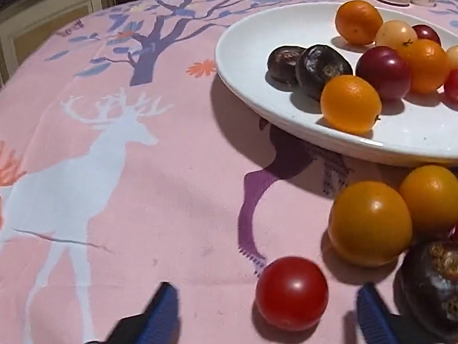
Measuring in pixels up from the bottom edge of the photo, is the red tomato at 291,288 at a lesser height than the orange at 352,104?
yes

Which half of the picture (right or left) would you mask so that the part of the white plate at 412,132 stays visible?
left

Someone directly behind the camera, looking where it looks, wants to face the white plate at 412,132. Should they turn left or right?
right

